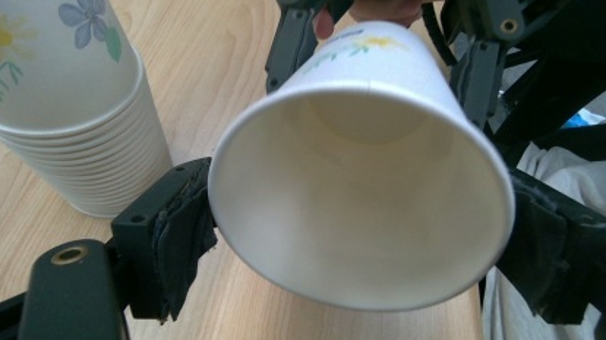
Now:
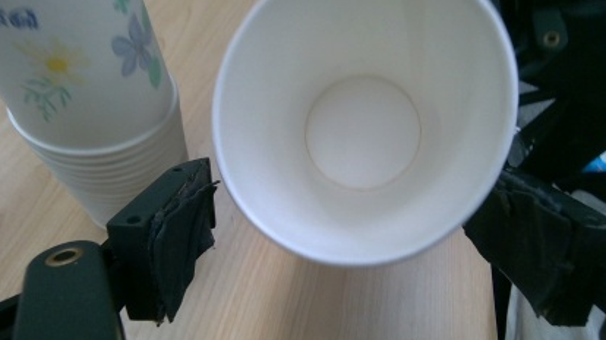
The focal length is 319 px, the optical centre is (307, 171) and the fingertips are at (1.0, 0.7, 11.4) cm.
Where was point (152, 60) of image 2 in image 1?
[109, 30]
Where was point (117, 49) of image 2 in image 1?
[67, 18]
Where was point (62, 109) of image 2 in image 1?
[14, 86]
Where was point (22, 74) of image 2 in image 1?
out of view
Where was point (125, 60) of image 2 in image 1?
[77, 31]
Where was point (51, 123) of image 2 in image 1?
[6, 103]
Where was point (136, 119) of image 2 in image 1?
[99, 94]
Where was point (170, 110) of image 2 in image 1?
[137, 84]
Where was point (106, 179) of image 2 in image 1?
[75, 160]
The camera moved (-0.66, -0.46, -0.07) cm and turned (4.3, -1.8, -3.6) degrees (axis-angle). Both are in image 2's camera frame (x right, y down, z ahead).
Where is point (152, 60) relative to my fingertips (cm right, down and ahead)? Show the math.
In image 1: (109, 30)
Lens distortion: small
With the camera's turn undone = (109, 30) rotated by (-4.3, 1.8, 3.6) degrees = (136, 49)
Disparity in x = 136 - 152 = -16 px
Pixels from centre = 136 - 307 = -171 px
Depth = (focal length * move right - pixels from centre * move ahead) / disparity = (319 * (-0.66) - (-171) * (-0.07)) / (-16) = (-210.54 - 11.97) / (-16) = -222.51 / (-16) = 13.9 cm
Right of the camera = (x - centre x) * depth / focal length = (152 - 307) * 13.9 / 319 = -6.8 cm
Down from the camera = (y - centre y) * depth / focal length = (60 - 171) * 13.9 / 319 = -4.8 cm
Offset = (right, down, depth) - fingertips = (-6.8, -4.8, 13.9) - (1.0, 0.7, 11.4) = (-7.8, -5.5, 2.5) cm
Between the fingers? no
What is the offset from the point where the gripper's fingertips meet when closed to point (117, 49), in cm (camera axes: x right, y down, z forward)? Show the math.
In image 1: (67, 18)
Lens distortion: small
With the camera's turn undone = (67, 18) rotated by (-4.3, 1.8, 3.6) degrees = (99, 36)
Disparity in x = 99 - 117 = -18 px
Pixels from centre = 99 - 307 = -208 px
Depth = (focal length * move right - pixels from centre * move ahead) / disparity = (319 * (-0.66) - (-208) * (-0.07)) / (-18) = (-210.54 - 14.56) / (-18) = -225.1 / (-18) = 12.5 cm
Right of the camera = (x - centre x) * depth / focal length = (117 - 307) * 12.5 / 319 = -7.4 cm
Down from the camera = (y - centre y) * depth / focal length = (49 - 171) * 12.5 / 319 = -4.8 cm
Offset = (right, down, depth) - fingertips = (-7.4, -4.8, 12.5) - (1.0, 0.7, 11.4) = (-8.4, -5.5, 1.1) cm
Between the fingers? no
